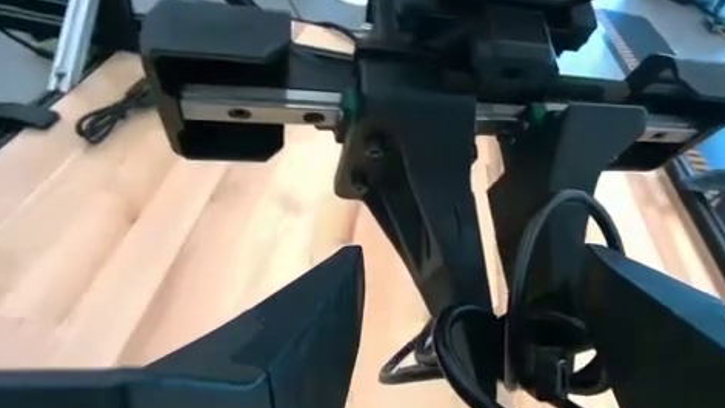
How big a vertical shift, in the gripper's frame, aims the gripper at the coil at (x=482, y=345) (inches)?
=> down by 1.0 inches
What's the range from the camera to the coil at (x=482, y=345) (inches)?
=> 4.8 inches
